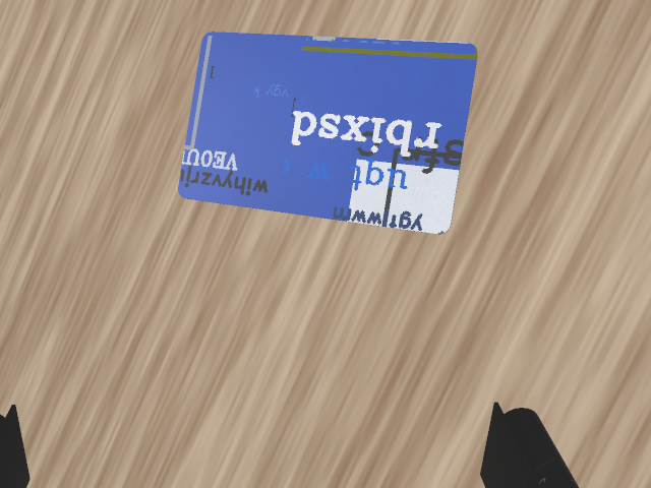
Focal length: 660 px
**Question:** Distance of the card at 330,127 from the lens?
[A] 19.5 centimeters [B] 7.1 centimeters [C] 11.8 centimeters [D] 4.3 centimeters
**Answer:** A

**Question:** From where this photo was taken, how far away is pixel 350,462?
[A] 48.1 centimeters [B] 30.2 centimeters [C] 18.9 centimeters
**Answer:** C

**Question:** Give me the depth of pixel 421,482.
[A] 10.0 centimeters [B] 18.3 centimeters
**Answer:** B

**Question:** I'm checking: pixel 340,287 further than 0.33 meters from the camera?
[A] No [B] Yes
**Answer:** A

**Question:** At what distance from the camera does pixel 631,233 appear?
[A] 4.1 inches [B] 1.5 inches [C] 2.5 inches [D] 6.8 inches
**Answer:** D

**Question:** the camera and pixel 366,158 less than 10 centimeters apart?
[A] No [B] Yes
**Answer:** A

